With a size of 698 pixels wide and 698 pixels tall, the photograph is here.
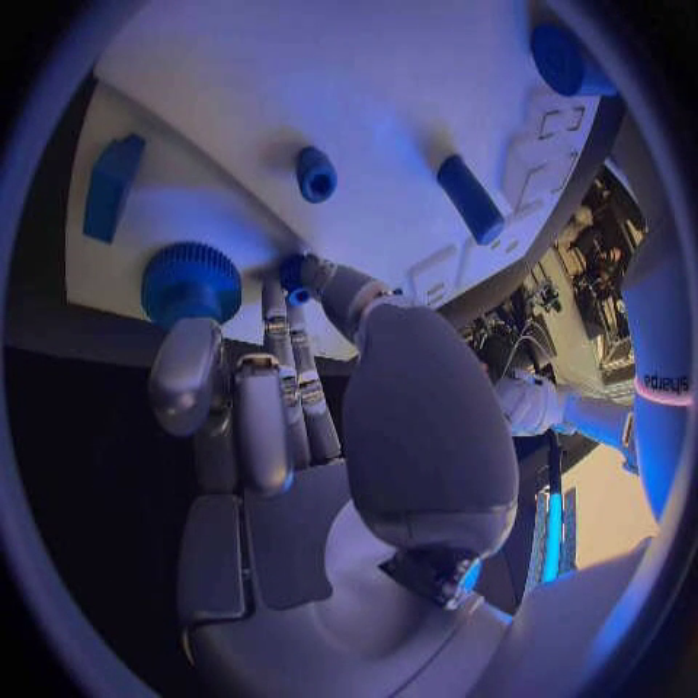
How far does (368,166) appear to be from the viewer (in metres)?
0.07

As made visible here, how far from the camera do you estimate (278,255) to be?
0.364 feet

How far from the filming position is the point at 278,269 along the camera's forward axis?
0.397 ft

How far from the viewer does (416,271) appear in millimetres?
175

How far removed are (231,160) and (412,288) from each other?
7.72 inches

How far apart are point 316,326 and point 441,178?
15.9cm

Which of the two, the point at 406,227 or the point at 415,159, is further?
the point at 406,227

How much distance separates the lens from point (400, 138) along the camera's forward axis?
6.2 cm

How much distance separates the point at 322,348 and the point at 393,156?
222 millimetres

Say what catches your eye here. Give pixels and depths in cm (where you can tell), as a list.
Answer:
- blue gear [191,281]: 8.3 cm
- small blue peg [295,271]: 11.4 cm
- blue block [111,188]

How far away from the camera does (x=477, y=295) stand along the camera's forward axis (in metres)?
0.35

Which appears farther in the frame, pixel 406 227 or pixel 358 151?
pixel 406 227

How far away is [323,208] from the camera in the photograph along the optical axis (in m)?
0.08

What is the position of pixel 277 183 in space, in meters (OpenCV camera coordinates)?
(-0.026, -0.052, 0.064)

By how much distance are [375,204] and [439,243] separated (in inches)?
3.34

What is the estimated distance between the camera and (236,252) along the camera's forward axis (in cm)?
9.6

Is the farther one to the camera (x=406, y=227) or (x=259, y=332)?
(x=259, y=332)

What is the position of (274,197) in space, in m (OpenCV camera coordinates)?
(-0.029, -0.050, 0.068)
